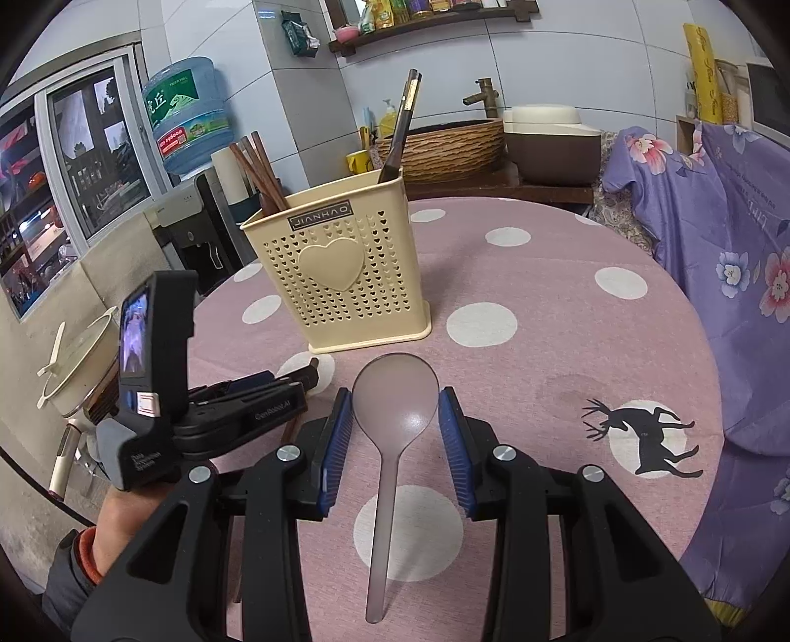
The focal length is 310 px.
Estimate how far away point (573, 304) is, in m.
0.283
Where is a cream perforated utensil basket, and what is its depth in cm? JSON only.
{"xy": [338, 255], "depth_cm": 24.5}
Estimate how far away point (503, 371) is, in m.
0.244
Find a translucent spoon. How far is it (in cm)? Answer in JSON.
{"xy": [396, 391], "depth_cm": 12.6}
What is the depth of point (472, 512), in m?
0.063
